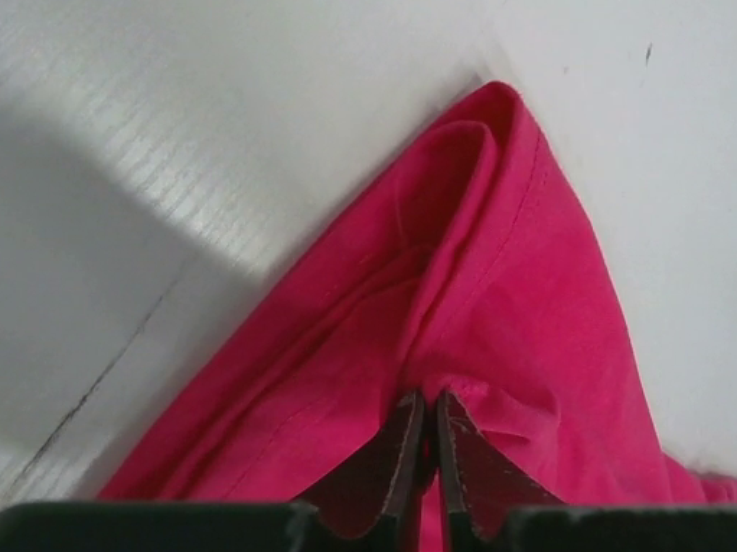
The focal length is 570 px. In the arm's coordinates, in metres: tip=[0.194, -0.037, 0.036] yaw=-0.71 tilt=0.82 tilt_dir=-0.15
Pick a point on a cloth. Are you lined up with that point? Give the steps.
Cloth: at (457, 278)
Where the gripper would land if it went straight down: (411, 381)
Offset right in the picture ~ 0.018 m
Offset up in the picture ~ 0.026 m
Picture right, in the arm's axes = (cos(yaw), sin(yaw)) = (cos(-0.71), sin(-0.71)) = (0.758, -0.652)
Picture up, in the arm's axes = (-sin(yaw), cos(yaw)) = (0.652, 0.758)
Move = offset right * picture right + offset up * picture up = 0.018 * (0.758, -0.652) + 0.026 * (0.652, 0.758) = (0.031, 0.008) m
Goal = tip + move = (0.194, -0.037) + (0.031, 0.008) = (0.225, -0.029) m
Distance to move = sqrt(0.031**2 + 0.008**2) = 0.032 m
Lined up (within 0.02 m)? 0.032 >= 0.02, so no
